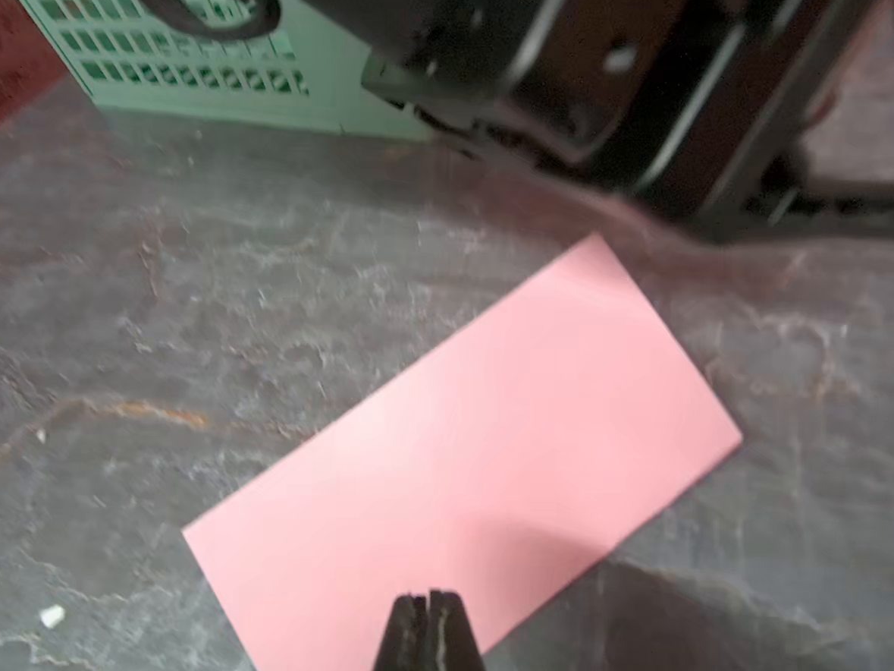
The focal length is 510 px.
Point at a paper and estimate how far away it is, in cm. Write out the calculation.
Pixel: (486, 477)
Endpoints: (250, 657), (679, 347)
Size in the image = sqrt((679 - 250)^2 + (657 - 347)^2) = 529 px
Actual size: about 14.8 cm
Distance from the camera = focal length * actual size / size in the image = 510 * 14.8 / 529 = 14.3 cm
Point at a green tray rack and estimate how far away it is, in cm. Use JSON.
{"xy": [283, 79], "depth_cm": 30.1}
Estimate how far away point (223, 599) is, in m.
0.148
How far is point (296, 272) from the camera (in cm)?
25.0
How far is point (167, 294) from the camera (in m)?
0.262
